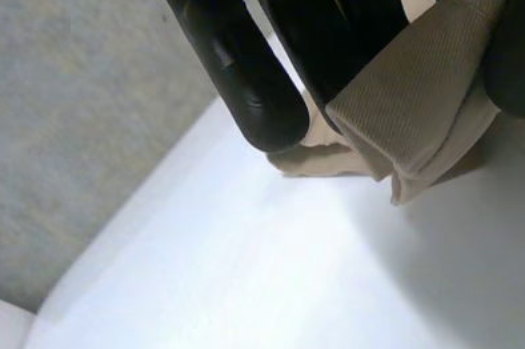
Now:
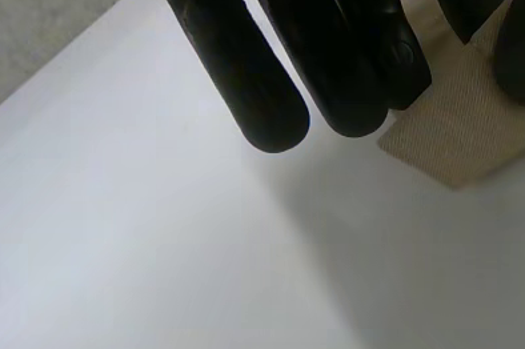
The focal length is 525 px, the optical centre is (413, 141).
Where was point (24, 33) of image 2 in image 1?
[157, 123]
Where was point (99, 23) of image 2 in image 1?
[213, 107]
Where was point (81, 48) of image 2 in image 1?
[200, 132]
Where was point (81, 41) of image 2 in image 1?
[200, 126]
